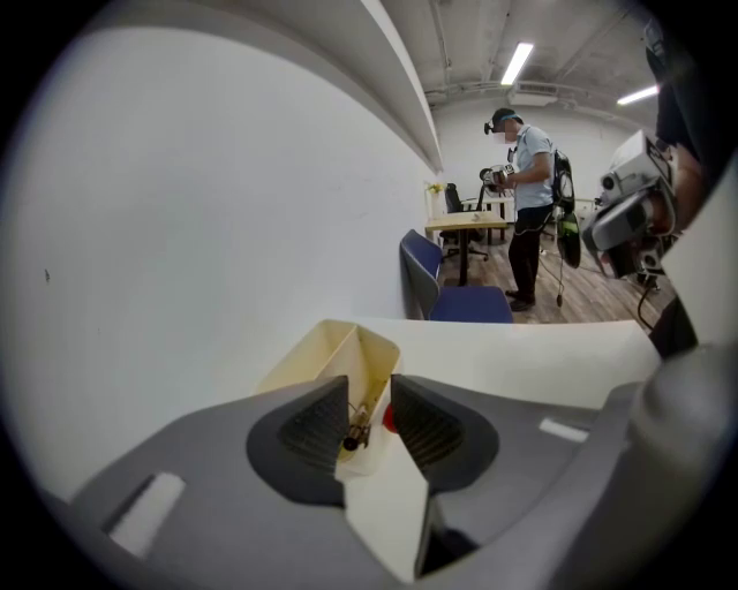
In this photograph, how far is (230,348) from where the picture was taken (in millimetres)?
157

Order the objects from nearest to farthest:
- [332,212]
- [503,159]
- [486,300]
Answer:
[332,212], [486,300], [503,159]

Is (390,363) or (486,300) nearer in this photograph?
(390,363)

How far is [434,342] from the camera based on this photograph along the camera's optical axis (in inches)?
10.37

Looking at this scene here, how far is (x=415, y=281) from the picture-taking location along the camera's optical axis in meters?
0.68

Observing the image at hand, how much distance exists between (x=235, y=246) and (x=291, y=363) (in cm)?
14.5

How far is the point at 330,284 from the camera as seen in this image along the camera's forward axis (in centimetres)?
31.4

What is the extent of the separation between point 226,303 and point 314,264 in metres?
0.15

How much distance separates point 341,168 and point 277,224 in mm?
226

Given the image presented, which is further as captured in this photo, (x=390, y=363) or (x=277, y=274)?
(x=277, y=274)

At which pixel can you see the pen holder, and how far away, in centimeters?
[314, 356], 19.0 centimeters

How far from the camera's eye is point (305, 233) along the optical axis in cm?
25.7

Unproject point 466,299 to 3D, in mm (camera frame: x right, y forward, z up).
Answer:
(490, 816, -34)

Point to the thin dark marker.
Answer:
(353, 437)

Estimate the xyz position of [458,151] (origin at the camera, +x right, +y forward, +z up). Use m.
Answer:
(1.826, 2.779, 2.912)

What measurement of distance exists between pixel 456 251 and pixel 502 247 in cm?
75.6

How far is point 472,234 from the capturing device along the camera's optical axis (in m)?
1.77

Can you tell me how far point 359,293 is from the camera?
405 mm

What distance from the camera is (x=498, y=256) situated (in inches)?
76.10
